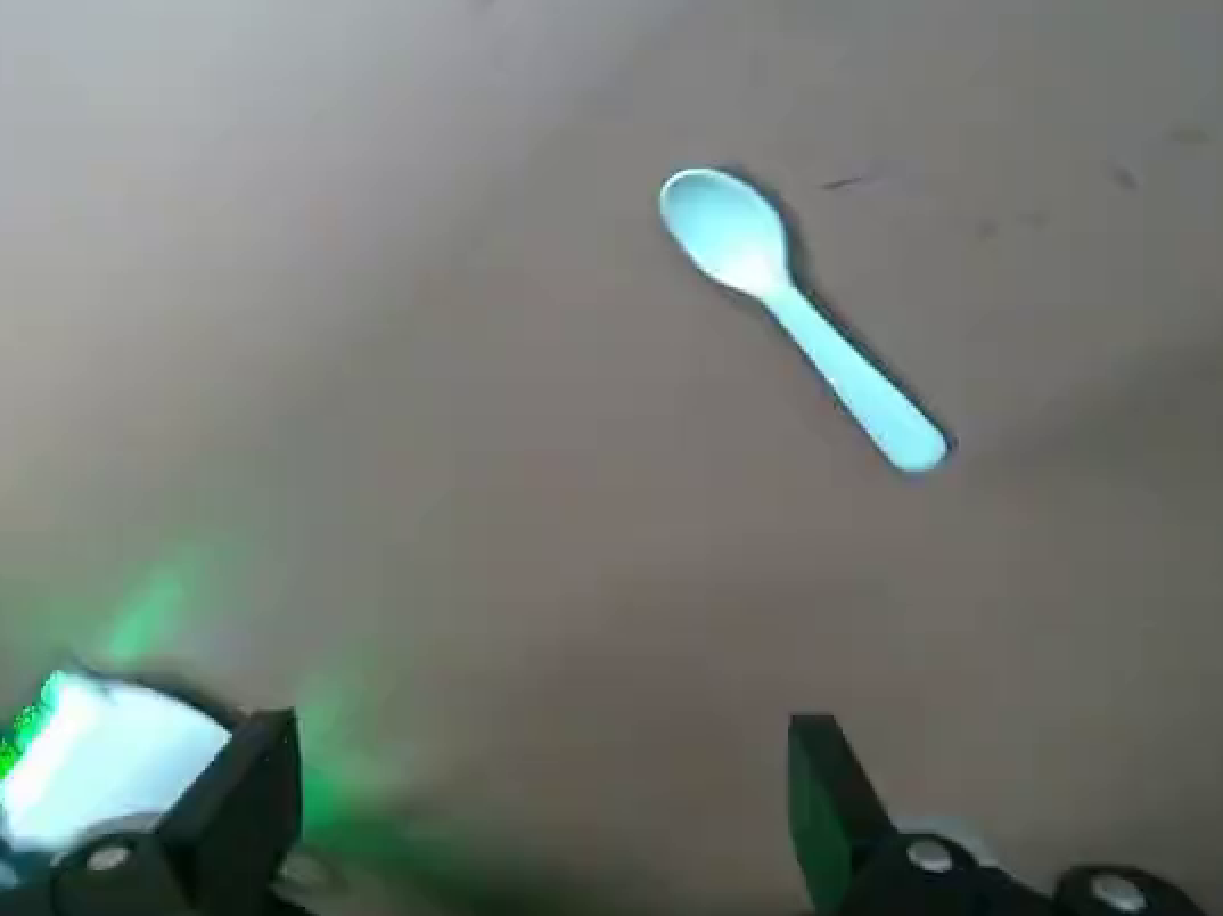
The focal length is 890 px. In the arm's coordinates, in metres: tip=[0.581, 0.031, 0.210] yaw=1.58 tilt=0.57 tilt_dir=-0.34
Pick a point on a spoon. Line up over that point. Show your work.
Spoon: pixel (720, 219)
Spot straight below the gripper: (694, 235)
Error right in the image ~ 0.009 m
Error up in the image ~ 0.007 m
Image right, in the arm's axes = (cos(yaw), sin(yaw)) = (cos(1.58), sin(1.58)) = (-0.009, 1.000)
Image up, in the arm's axes = (-sin(yaw), cos(yaw)) = (-1.000, -0.009)
Move = error right * image right + error up * image up = 0.009 * (-0.009, 1.000) + 0.007 * (-1.000, -0.009) = (-0.007, 0.009) m
New position = tip + move = (0.581, 0.031) + (-0.007, 0.009) = (0.574, 0.040) m
Distance to move = sqrt((-0.007)**2 + 0.009**2) = 0.011 m
Already lined up (within 0.02 m)? 0.011 < 0.02, so yes
